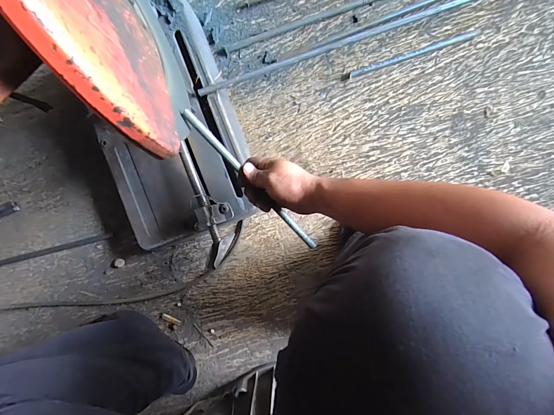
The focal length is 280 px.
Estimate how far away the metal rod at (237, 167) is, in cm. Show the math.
Edges: (183, 110), (315, 247)
Physical size ≈ 29.1 cm
Size in the image = √((315 - 183)² + (247 - 110)²) = 190 px
Distance = focal length · physical size / size in the image = 280 · 29.1 / 190 = 42.9 cm
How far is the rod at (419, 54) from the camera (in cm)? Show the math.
Edges: (342, 77), (479, 33)
Physical size ≈ 28.2 cm
Size in the image = √((479 - 342)² + (77 - 33)²) = 144 px
Distance = focal length · physical size / size in the image = 280 · 28.2 / 144 = 54.8 cm
